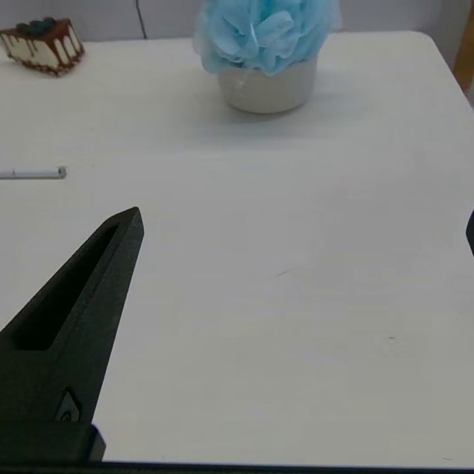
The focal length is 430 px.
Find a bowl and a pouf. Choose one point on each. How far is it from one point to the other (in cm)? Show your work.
Bowl: at (267, 91), depth ≈ 43.4 cm
Pouf: at (263, 31), depth ≈ 36.9 cm
Offset across the image ≈ 2.8 cm
Depth offset = 43.4 - 36.9 = 6.5 cm
Distance = √(offset across the image² + depth offset²) = √(2.8² + 6.5²) = 7.1 cm
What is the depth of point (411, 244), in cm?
33.6
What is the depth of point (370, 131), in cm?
44.5
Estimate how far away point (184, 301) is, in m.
0.304
